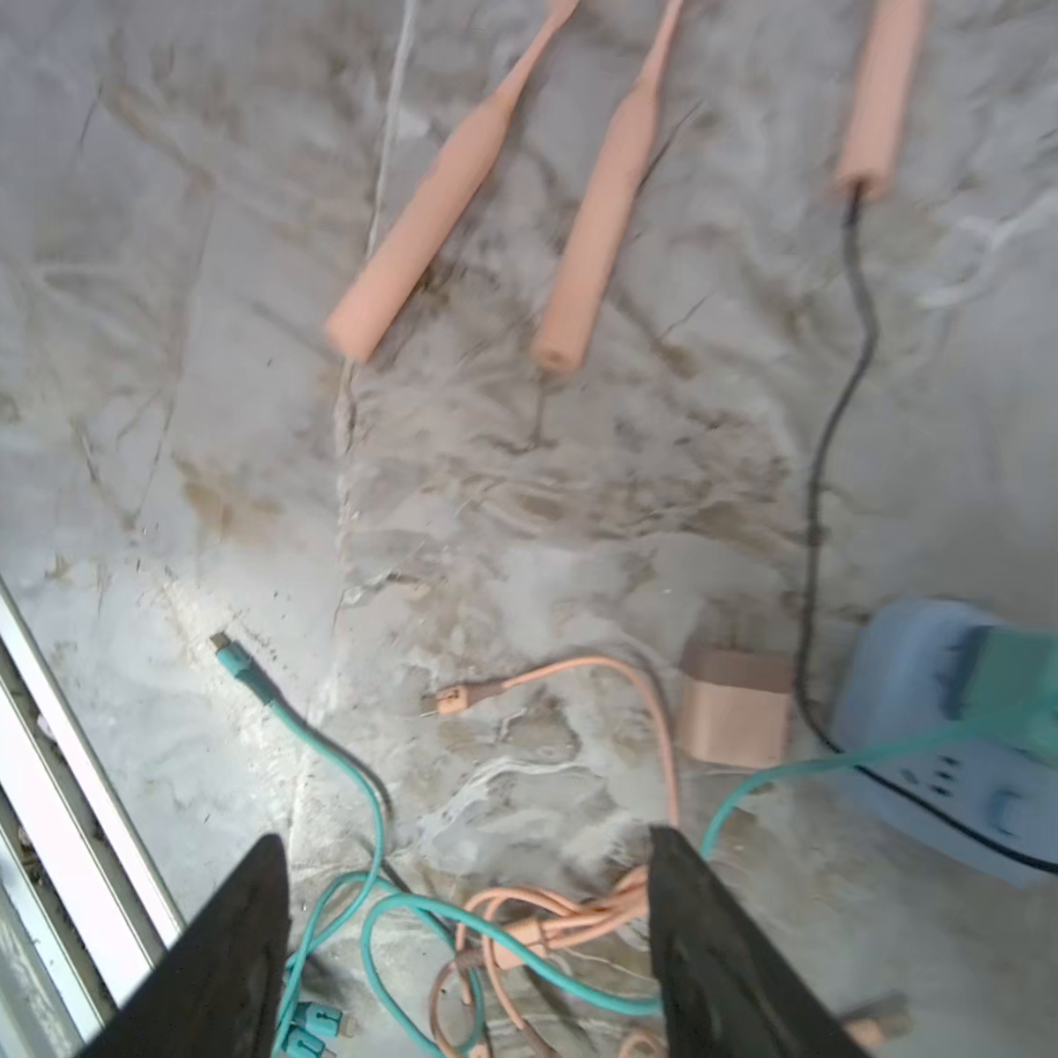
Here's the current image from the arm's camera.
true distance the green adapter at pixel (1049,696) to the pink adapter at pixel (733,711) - 10.6 cm
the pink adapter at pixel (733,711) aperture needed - 4.7 cm
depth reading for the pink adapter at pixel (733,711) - 25.6 cm
